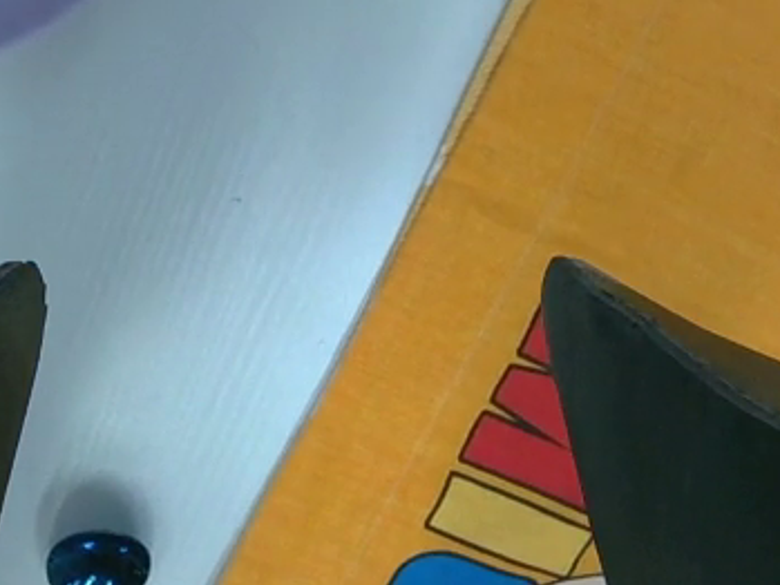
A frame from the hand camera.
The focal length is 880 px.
Relative to my fingers, the blue spoon is on my left.
Measured along the approach axis, the fingertips are short of the blue spoon by 0.013 m.
The separation between the fingertips and the placemat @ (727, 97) measures 0.275 m.
